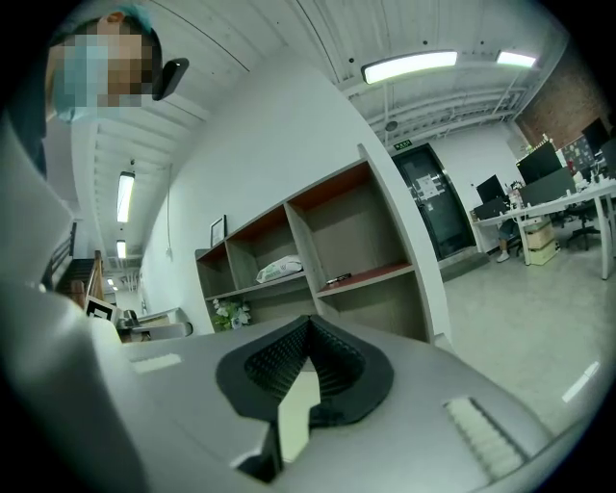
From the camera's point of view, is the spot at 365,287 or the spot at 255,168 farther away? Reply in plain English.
The spot at 255,168 sits farther back.

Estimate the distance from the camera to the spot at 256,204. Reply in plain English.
Approximately 25.2 in.

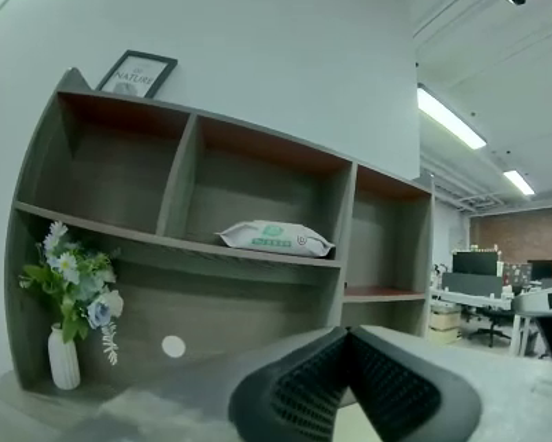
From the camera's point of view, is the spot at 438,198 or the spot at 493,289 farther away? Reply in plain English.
The spot at 438,198 sits farther back.

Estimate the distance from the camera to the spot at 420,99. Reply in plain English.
Approximately 50.7 in.

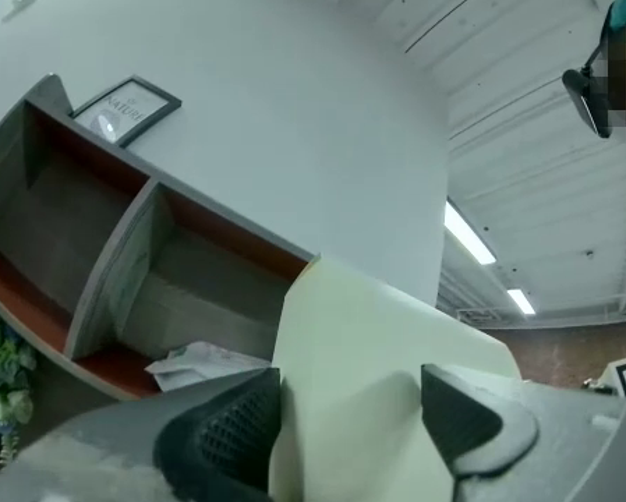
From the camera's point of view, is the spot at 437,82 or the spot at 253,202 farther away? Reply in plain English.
The spot at 437,82 sits farther back.

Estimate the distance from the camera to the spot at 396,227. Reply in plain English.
Approximately 21.6 in.

